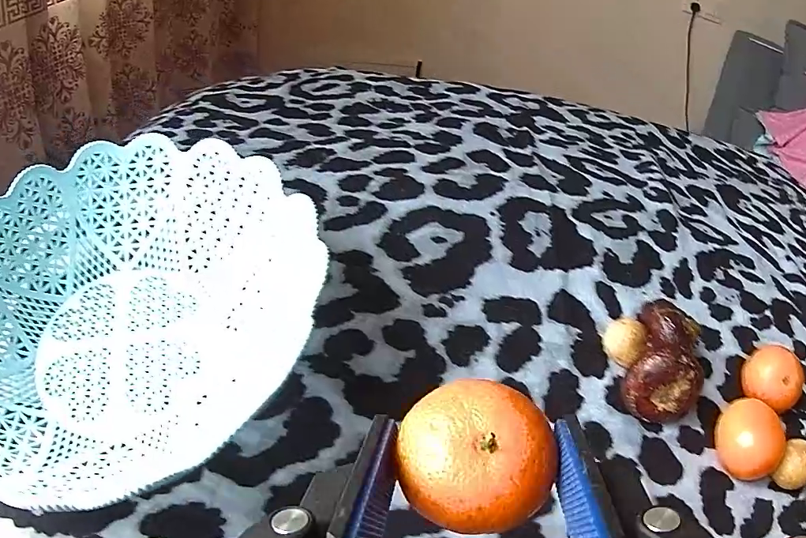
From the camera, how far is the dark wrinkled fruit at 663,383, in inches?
8.4 inches or so.

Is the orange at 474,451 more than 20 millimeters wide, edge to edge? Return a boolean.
True

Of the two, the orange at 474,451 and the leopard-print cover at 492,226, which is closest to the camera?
The orange, by the look of it.

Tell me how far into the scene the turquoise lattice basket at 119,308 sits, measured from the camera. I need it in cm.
Somewhere near 20.4 centimeters.

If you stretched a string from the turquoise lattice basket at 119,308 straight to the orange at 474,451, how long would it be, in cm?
About 21.2 centimeters apart.

